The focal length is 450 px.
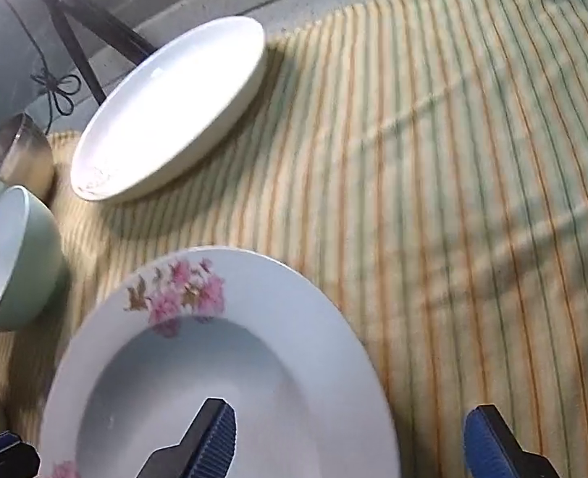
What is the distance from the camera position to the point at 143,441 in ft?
0.664

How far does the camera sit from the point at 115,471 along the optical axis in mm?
197

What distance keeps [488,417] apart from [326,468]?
0.064 metres

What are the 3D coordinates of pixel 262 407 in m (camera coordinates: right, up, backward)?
(-0.014, -0.069, -0.176)

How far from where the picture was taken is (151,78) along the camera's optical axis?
0.366 metres

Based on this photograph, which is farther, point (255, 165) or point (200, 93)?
point (200, 93)

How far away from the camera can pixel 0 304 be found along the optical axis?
24.7 centimetres

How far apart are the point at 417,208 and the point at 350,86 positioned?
104mm

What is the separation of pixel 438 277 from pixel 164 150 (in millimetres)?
229

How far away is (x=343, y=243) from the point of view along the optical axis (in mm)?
206

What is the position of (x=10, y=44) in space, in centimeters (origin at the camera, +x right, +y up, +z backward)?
(-41.6, 29.3, -50.8)

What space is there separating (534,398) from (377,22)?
259 mm

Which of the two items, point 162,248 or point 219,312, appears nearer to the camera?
point 219,312

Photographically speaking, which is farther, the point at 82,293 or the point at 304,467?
the point at 82,293

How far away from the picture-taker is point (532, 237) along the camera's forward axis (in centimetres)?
16.3

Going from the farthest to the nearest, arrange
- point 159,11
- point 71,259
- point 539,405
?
point 159,11 → point 71,259 → point 539,405

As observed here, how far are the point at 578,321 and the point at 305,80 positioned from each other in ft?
0.721

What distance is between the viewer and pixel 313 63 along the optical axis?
0.291 m

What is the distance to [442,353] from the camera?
0.526 ft

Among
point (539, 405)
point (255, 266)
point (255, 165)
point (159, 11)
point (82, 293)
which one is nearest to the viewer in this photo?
point (539, 405)

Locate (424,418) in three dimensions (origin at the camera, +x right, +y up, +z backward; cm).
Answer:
(4.8, -6.7, -15.1)

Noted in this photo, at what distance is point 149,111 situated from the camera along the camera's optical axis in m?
0.361

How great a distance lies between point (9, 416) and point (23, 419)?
0.027m
